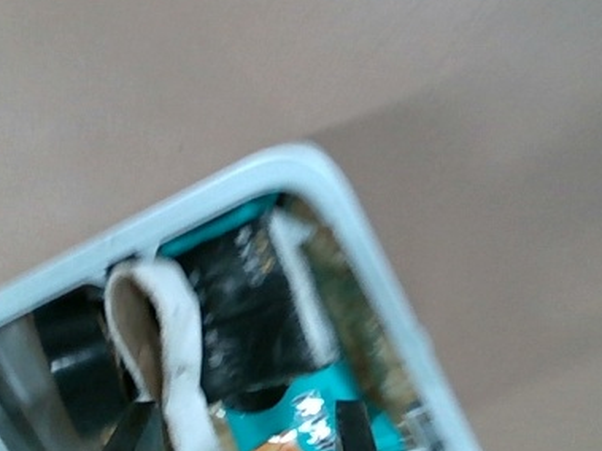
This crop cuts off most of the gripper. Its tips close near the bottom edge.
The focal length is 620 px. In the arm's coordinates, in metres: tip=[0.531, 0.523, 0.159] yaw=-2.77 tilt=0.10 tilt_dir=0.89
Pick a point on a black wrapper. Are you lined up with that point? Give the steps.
Black wrapper: pixel (250, 300)
Where the gripper would land: (260, 379)
Offset right in the picture ≈ -0.003 m
Offset up in the picture ≈ 0.025 m
Picture right, in the arm's axes = (cos(yaw), sin(yaw)) = (cos(-2.77), sin(-2.77)) = (-0.932, -0.363)
Picture up, in the arm's axes = (-sin(yaw), cos(yaw)) = (0.363, -0.932)
Move = offset right · picture right + offset up · picture up = -0.003 · (-0.932, -0.363) + 0.025 · (0.363, -0.932) = (0.012, -0.022) m
Goal = tip + move = (0.531, 0.523) + (0.012, -0.022) = (0.543, 0.501) m
Distance to move = √(0.012² + (-0.022)²) = 0.025 m
Lined up (within 0.02 m)? 0.025 ≥ 0.02, so no
